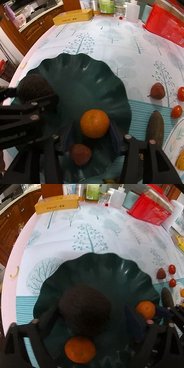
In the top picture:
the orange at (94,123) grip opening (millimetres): 38
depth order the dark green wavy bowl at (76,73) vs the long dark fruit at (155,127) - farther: dark green wavy bowl
